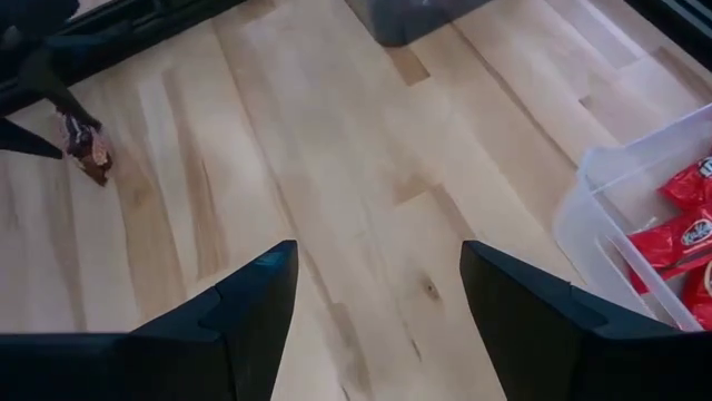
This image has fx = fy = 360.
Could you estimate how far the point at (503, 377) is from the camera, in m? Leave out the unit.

0.085

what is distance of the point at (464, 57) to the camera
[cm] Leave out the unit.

32.3

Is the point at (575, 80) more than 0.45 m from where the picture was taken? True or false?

false

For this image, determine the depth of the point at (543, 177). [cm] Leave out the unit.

27.0

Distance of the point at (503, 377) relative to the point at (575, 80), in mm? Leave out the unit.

294

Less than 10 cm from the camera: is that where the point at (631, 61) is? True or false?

false

